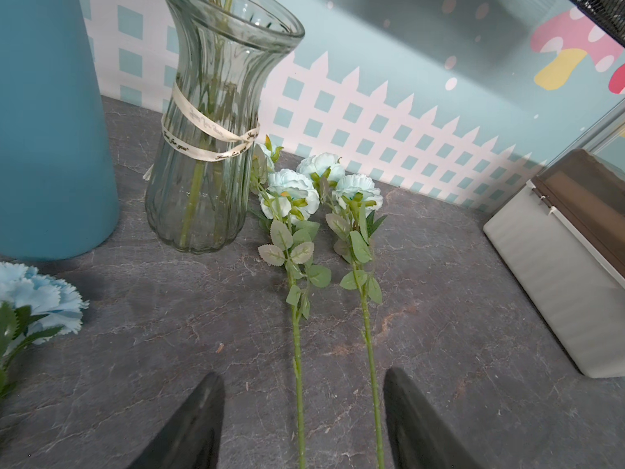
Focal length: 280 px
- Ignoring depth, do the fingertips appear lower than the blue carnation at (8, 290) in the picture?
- Yes.
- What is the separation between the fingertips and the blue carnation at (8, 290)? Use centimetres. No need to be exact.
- 20 cm.
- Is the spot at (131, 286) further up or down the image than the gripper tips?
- Up.
